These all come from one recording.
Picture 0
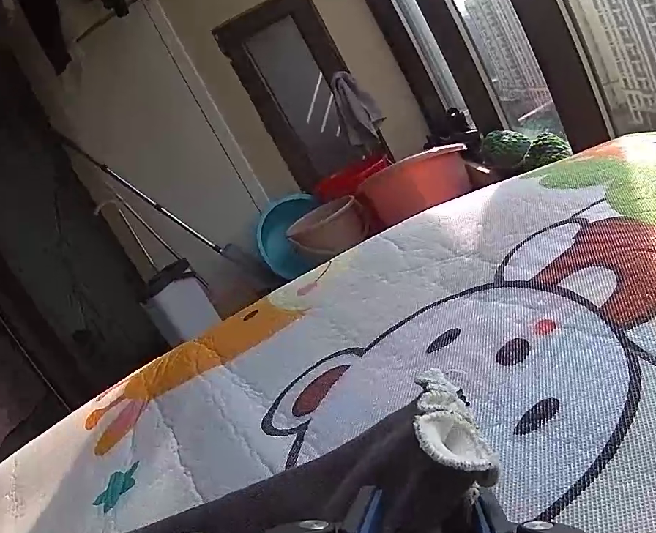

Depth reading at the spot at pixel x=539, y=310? approx. 25 cm
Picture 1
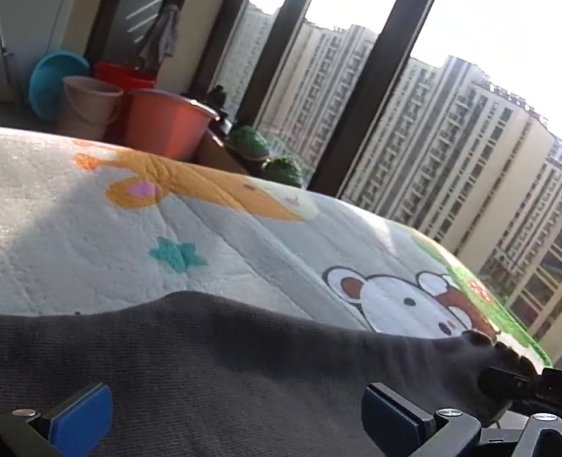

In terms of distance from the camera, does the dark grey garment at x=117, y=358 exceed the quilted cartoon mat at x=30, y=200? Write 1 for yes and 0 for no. 0
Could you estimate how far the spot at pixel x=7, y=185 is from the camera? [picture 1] approx. 29 cm
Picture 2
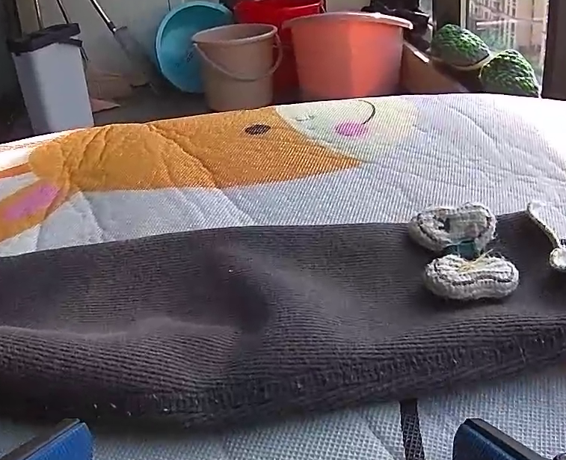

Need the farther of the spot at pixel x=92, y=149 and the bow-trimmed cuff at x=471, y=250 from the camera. the spot at pixel x=92, y=149
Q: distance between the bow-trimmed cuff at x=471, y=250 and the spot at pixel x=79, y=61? approx. 184 cm
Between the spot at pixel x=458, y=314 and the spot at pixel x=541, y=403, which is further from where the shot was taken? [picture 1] the spot at pixel x=458, y=314
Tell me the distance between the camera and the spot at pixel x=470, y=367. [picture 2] approx. 16 cm
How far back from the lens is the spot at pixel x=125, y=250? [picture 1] approx. 29 cm
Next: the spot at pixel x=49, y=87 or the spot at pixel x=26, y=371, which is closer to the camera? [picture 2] the spot at pixel x=26, y=371
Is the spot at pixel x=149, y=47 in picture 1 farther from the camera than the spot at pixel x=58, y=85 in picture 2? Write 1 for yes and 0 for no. 1
